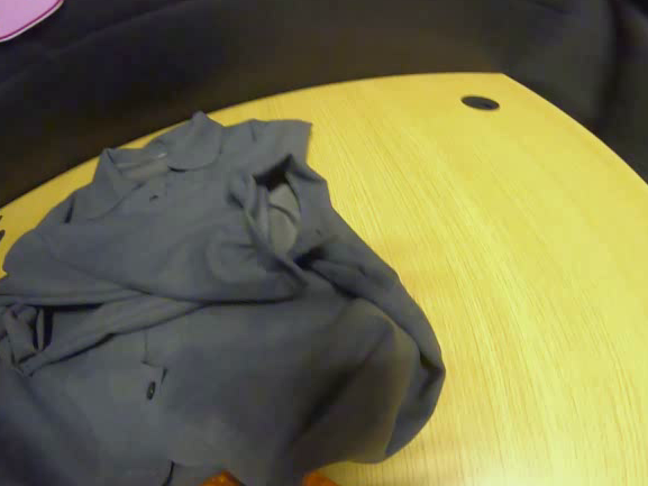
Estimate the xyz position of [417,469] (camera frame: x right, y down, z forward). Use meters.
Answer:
(0.062, 0.144, 0.168)

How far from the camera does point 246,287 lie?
23.6 cm

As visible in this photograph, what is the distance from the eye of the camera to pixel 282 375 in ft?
0.64

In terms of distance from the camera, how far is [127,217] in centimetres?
37.5

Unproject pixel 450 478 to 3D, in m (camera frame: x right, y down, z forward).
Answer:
(0.084, 0.148, 0.160)

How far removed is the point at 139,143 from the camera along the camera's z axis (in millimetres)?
537

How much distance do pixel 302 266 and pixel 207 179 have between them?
0.697 ft

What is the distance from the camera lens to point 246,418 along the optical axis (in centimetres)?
17.7

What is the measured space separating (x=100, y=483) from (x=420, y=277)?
286 mm

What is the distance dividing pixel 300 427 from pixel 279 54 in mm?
527

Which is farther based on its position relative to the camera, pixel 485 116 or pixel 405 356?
pixel 485 116

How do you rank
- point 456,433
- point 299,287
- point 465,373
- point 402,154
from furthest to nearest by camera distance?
point 402,154
point 299,287
point 465,373
point 456,433

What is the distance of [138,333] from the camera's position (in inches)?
9.91

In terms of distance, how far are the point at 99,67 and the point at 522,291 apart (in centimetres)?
57.1

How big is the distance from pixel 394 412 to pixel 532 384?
10.8 cm

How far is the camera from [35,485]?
0.466 ft

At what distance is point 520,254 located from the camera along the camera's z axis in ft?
0.88

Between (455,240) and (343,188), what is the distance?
0.13 meters

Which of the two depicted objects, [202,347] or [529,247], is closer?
[202,347]

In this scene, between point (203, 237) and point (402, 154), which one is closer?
point (203, 237)

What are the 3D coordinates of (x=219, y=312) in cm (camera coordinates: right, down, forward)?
(-7.7, 5.7, 25.4)

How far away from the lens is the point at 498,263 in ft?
0.87

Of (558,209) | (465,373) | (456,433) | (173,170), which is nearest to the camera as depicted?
(456,433)
